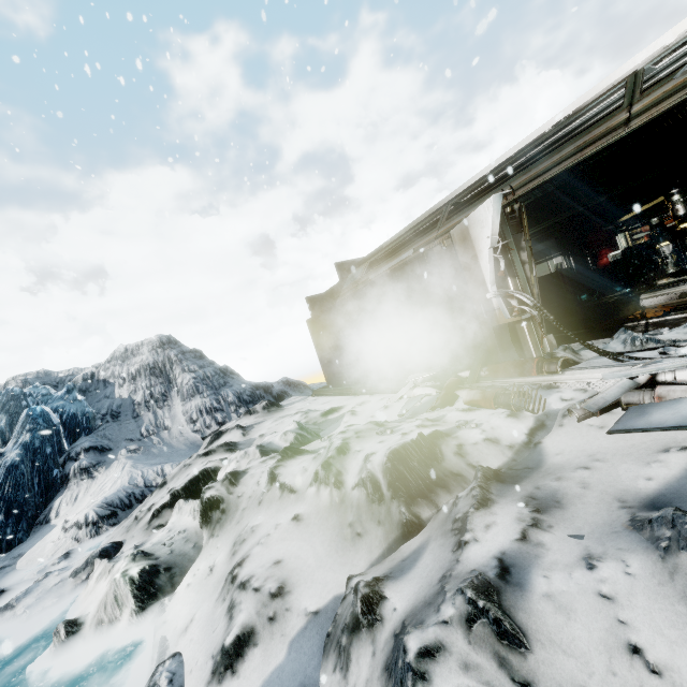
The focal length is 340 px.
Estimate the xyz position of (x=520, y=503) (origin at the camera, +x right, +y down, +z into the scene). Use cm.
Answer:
(138, 125, 268)

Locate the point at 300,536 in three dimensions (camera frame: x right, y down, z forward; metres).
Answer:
(-0.49, 2.19, 3.91)

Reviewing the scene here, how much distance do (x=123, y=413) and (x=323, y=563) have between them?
1336 cm

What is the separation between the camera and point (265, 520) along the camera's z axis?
454 cm

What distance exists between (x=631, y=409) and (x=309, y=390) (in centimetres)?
1598

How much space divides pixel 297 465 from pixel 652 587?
4180 millimetres

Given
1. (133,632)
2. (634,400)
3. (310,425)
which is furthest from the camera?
(310,425)

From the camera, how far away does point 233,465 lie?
6.66m

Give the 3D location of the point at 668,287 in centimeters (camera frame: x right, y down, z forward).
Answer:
(889, -154, 941)

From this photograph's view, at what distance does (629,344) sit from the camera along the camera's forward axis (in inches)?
188

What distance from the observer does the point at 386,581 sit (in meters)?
2.60

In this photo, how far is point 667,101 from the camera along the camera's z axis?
13.0ft

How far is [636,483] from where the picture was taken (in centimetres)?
264

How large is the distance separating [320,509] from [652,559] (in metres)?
3.12

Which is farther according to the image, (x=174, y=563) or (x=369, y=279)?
(x=369, y=279)

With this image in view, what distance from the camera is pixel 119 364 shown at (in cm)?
1588

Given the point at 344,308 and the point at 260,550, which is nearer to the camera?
the point at 260,550

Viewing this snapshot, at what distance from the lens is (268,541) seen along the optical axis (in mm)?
4016

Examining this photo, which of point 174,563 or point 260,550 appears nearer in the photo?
point 260,550

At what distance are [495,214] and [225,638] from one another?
19.7ft

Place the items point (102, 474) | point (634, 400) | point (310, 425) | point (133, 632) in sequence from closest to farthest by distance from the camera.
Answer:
point (634, 400) → point (133, 632) → point (310, 425) → point (102, 474)

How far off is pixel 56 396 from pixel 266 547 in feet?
48.7

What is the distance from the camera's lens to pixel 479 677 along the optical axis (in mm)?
1599
